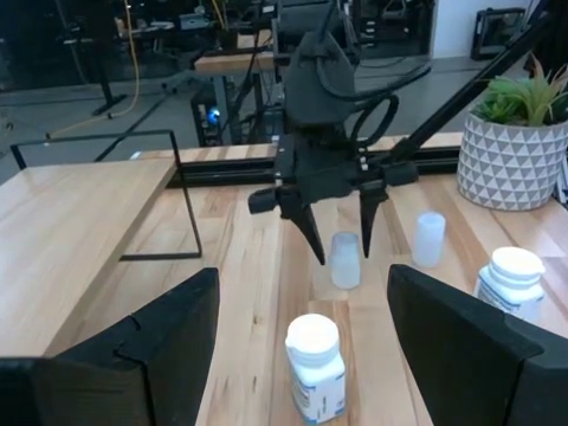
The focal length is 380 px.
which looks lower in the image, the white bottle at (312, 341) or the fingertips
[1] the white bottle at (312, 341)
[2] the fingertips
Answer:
1
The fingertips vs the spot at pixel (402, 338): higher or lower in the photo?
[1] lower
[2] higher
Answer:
2
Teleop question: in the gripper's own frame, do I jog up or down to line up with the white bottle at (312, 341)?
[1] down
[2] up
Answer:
1
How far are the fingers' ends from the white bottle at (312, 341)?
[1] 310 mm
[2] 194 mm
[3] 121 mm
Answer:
2
